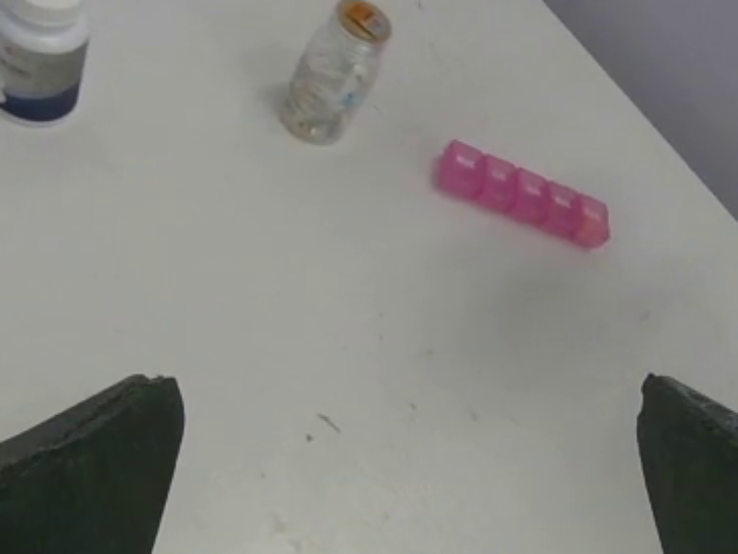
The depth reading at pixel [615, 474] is 20.3 inches.
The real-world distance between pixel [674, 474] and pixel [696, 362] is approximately 20.6 inches.
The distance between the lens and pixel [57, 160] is 18.4 inches.
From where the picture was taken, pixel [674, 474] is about 4.9 inches away.
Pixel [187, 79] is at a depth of 21.4 inches.
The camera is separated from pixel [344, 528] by 16.5 inches.
